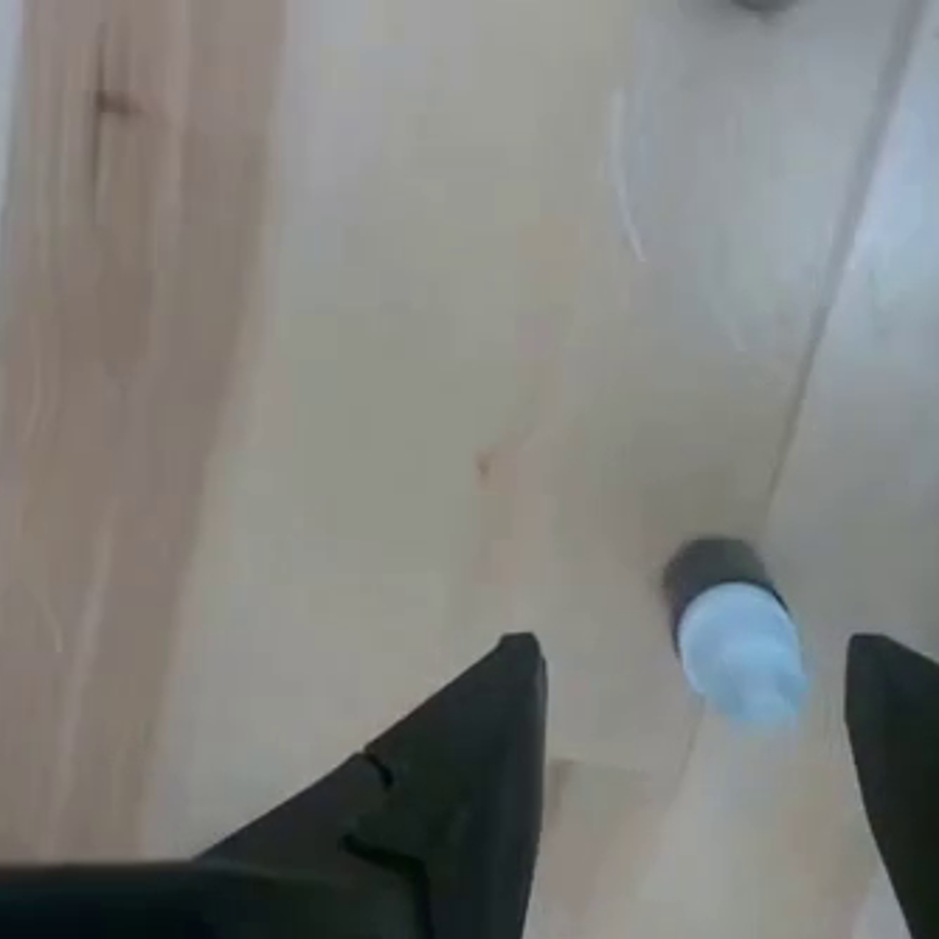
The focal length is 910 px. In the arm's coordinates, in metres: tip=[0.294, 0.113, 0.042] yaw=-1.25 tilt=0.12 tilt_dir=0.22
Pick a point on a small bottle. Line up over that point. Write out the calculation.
Small bottle: pixel (732, 633)
Where the gripper would land: (664, 545)
Error right in the image ≈ 0.007 m
Error up in the image ≈ -0.003 m
Image right, in the arm's axes = (cos(yaw), sin(yaw)) = (cos(-1.25), sin(-1.25)) = (0.315, -0.949)
Image up, in the arm's axes = (-sin(yaw), cos(yaw)) = (0.949, 0.315)
Move = error right · image right + error up · image up = 0.007 · (0.315, -0.949) + (-0.003) · (0.949, 0.315) = (-0.001, -0.008) m
New position = tip + move = (0.294, 0.113) + (-0.001, -0.008) = (0.293, 0.105) m
Length of the move = √((-0.001)² + (-0.008)²) = 0.008 m
Lined up already (within 0.02 m)? 0.008 < 0.02, so yes
